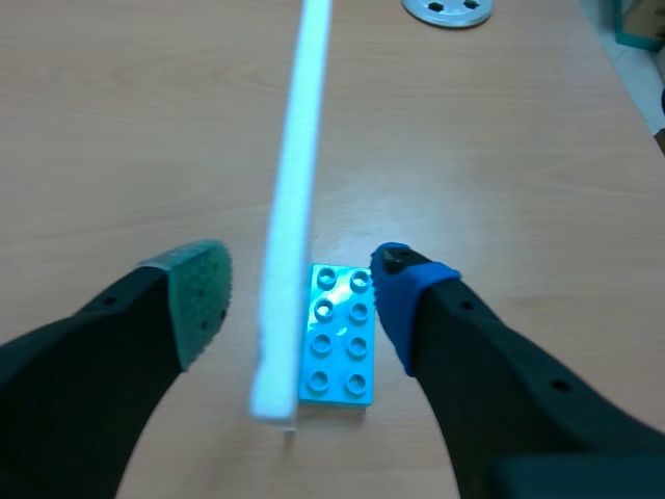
nearer item, point (x=136, y=421) vs point (x=540, y=188): Point (x=136, y=421)
range to point (x=317, y=402): 6.9in
front-most of point (x=539, y=294), point (x=152, y=424): Point (x=152, y=424)
